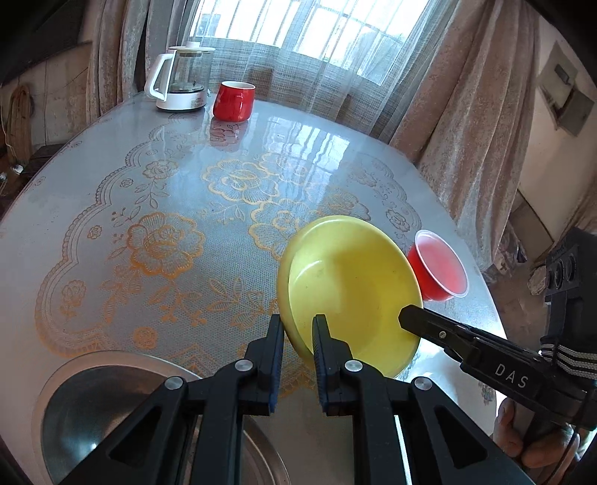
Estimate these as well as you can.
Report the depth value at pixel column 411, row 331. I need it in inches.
5.8in
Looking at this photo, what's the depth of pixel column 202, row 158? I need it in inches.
12.6in
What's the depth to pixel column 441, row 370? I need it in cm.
20.3cm
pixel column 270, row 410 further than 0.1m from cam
nope
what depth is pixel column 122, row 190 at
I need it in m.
0.233m
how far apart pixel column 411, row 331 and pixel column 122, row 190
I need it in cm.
36.2cm
